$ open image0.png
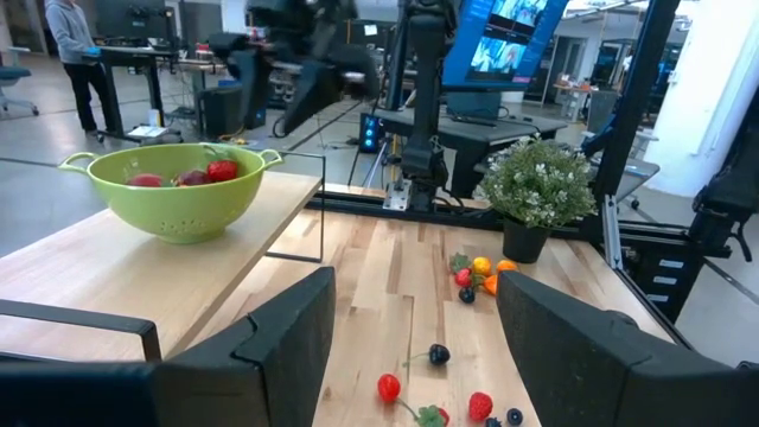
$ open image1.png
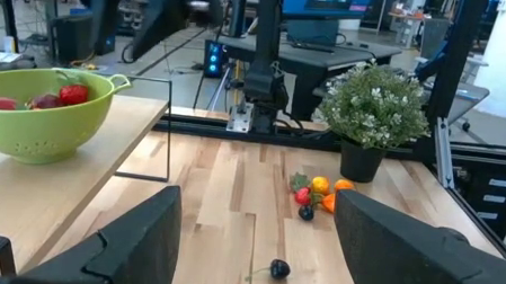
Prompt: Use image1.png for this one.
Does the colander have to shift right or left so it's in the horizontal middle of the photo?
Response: right

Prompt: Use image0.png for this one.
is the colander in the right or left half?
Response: left

